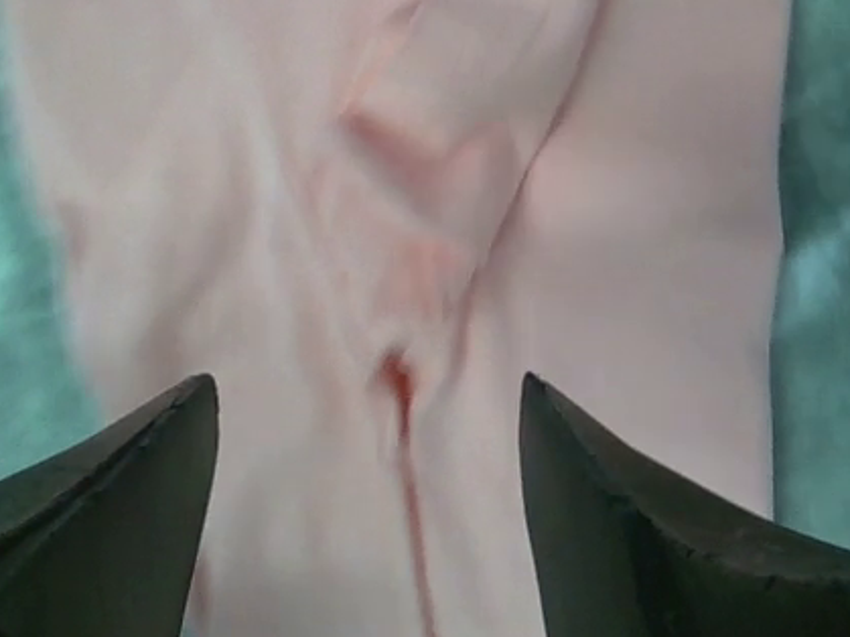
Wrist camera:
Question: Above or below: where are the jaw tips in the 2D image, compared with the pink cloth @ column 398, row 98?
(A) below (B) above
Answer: (A) below

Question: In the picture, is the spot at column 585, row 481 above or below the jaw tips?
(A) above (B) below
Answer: (B) below

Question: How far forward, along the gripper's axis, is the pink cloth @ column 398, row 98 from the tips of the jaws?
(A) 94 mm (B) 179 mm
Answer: (A) 94 mm

